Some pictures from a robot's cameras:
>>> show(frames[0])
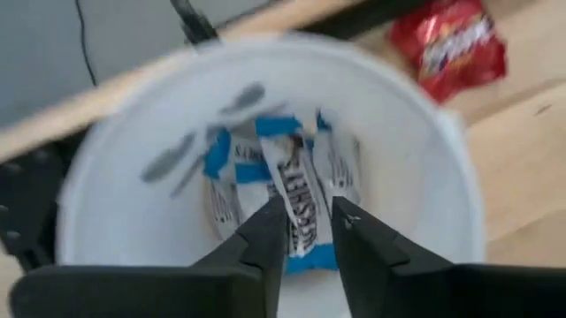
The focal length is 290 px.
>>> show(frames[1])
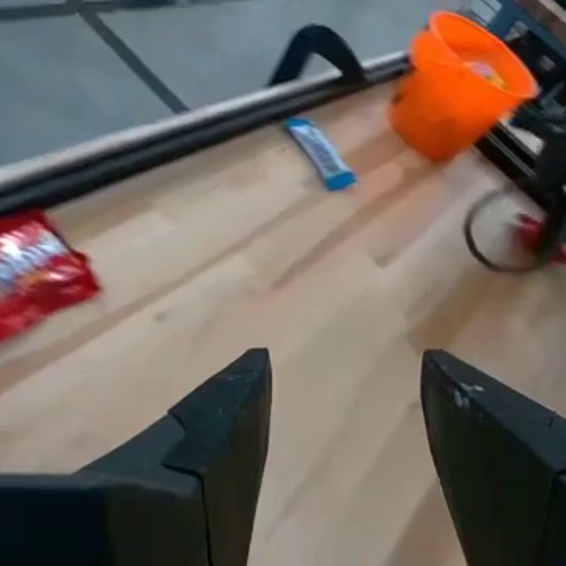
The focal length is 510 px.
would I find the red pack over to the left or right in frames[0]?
Right

